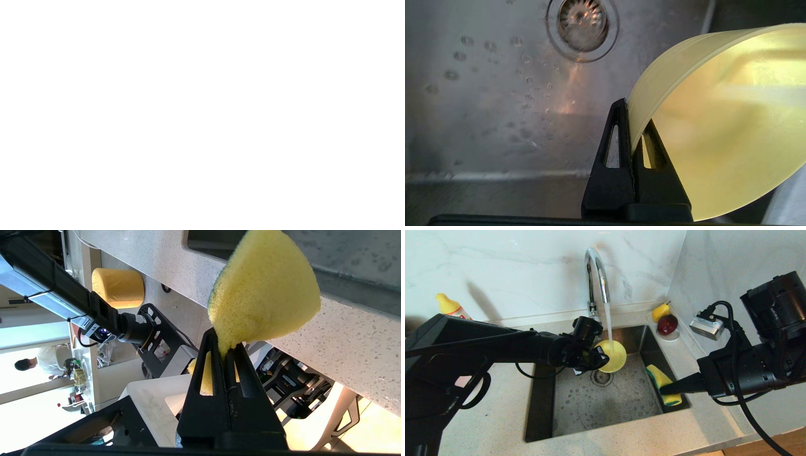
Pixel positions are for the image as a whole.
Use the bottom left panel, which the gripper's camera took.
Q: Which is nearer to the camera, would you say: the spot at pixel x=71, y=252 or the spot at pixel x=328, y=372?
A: The spot at pixel x=328, y=372
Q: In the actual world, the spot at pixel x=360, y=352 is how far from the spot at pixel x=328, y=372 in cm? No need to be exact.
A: 5 centimetres
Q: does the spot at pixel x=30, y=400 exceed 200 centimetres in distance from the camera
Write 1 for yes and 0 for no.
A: 1
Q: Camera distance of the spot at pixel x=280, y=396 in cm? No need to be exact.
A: 95 centimetres
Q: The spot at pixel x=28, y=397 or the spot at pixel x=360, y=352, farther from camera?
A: The spot at pixel x=28, y=397
